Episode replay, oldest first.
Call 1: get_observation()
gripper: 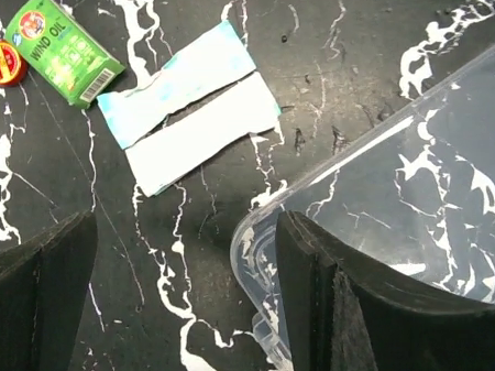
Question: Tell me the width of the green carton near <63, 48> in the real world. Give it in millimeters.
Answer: 34 millimetres.

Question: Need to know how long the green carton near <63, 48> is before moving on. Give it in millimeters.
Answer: 62 millimetres.

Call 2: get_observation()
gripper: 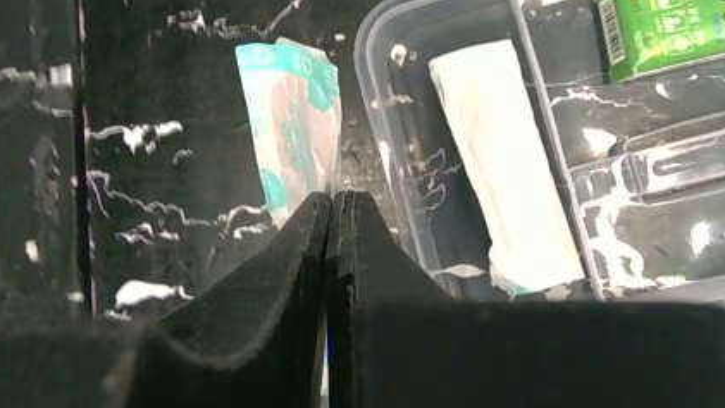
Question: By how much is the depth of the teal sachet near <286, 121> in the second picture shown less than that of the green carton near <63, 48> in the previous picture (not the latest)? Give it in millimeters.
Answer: 84 millimetres.

